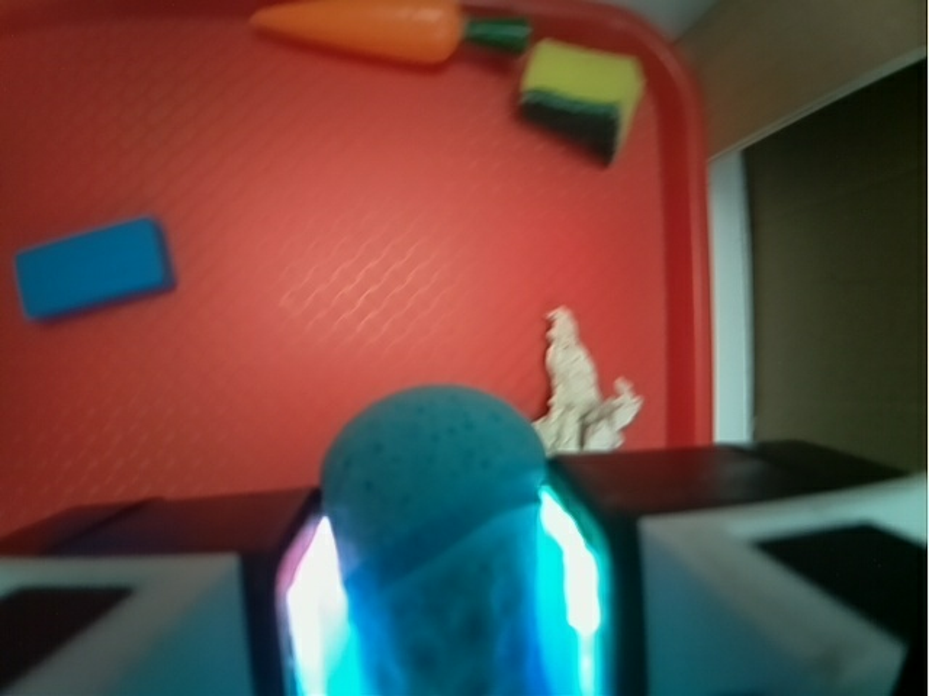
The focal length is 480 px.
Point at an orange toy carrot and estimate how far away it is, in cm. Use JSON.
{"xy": [398, 29], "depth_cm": 22.1}
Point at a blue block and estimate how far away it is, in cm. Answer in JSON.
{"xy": [111, 264], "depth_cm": 20.3}
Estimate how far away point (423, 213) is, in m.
0.237
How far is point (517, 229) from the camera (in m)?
0.246
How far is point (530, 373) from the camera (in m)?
0.245
